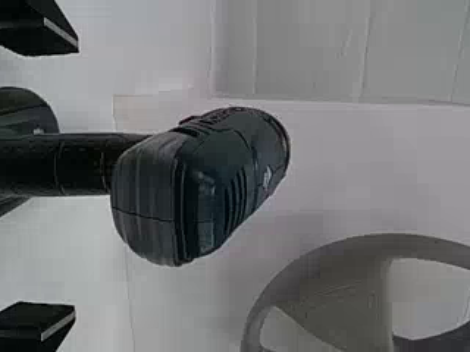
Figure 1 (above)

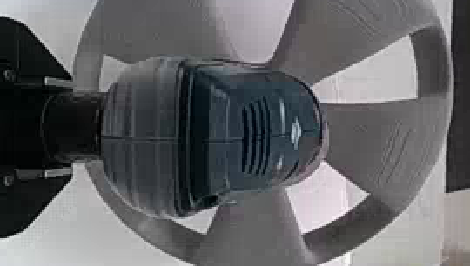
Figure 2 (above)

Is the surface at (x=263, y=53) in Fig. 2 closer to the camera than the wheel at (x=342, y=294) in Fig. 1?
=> No.
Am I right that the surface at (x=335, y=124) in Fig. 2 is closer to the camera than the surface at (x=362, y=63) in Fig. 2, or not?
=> Yes.
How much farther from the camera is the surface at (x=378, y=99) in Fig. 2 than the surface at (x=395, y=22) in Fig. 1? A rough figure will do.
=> 266 millimetres.
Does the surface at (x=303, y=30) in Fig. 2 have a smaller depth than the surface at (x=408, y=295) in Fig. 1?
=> Yes.
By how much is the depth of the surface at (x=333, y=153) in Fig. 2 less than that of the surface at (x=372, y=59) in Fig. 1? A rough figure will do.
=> 527 millimetres.
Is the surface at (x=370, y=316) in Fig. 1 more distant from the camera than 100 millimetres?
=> Yes.
